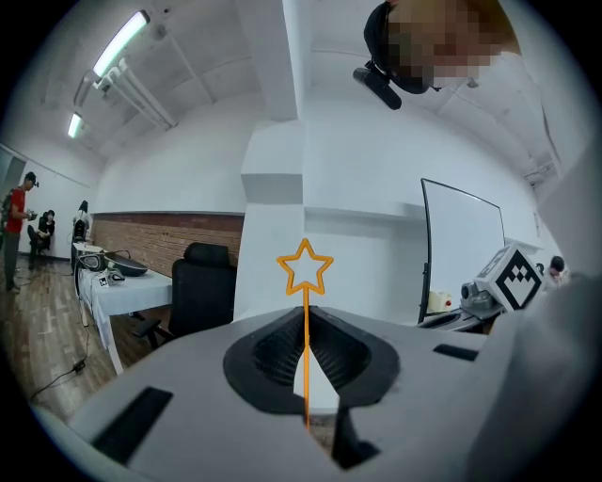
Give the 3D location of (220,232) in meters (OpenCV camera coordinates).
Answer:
(-0.705, -0.066, 1.123)

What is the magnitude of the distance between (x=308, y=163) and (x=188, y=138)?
1.515 m

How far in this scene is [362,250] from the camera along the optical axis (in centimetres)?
101.7

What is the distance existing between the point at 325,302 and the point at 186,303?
3.274ft

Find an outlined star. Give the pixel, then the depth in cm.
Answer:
(306,265), 101.5 cm

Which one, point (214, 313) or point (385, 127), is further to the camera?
point (385, 127)

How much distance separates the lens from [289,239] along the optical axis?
88.3 cm

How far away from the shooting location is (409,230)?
39.82 inches

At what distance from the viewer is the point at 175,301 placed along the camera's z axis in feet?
2.457

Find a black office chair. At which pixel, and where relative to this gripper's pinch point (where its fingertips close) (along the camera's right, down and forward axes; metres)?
[203, 291], offset (-0.702, 0.310, 0.739)

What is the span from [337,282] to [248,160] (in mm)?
1041

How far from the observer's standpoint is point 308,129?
1.028 m

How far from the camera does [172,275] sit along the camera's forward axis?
0.798 m

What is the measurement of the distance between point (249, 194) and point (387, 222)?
1.053m

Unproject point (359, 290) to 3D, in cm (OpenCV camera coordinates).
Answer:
(42.4, 37.6, 97.6)

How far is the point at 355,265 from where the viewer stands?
3.301 feet

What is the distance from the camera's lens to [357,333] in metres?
0.064

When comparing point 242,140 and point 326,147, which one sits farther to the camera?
point 242,140

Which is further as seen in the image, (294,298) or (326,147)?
(326,147)
